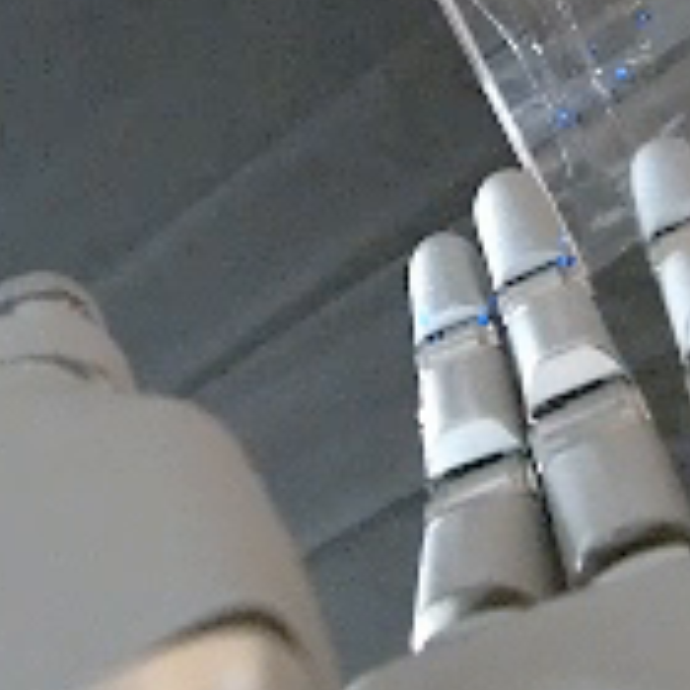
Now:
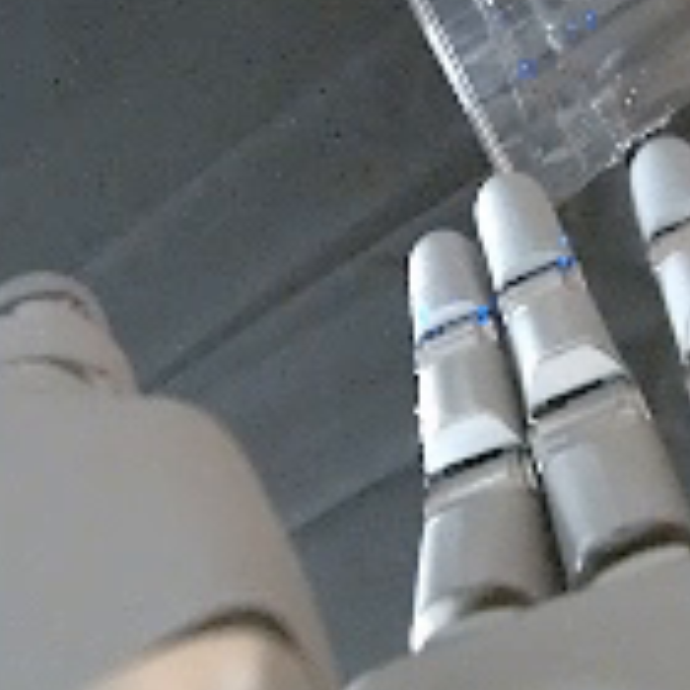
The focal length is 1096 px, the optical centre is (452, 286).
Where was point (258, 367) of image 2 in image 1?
[279, 381]
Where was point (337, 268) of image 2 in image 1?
[357, 284]
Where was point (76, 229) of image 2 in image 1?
[93, 240]
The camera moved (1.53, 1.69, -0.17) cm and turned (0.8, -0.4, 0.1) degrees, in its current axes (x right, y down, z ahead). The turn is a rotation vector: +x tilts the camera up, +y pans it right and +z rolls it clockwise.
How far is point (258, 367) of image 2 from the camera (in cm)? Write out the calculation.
Match in image 1: (279, 381)
Lens distortion: small, but non-square pixels can throw off triangulation
Depth ≈ 58.8 cm
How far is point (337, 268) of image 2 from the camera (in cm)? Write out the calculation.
Match in image 1: (357, 284)
Lens distortion: small
With the camera's turn undone = (357, 284) rotated by (-0.8, 0.4, -0.1) degrees = (365, 299)
Disparity in y = 299 − 268 = 31 px
Pixels from centre = 299 − 286 = 13 px
Depth = (focal length × move down − pixels from centre × move ahead) / disparity = (1096 × 1.69 − 13 × (-0.17)) / 31 = (1852.24 − (-2.21)) / 31 = 1854.45 / 31 = 59.8 cm
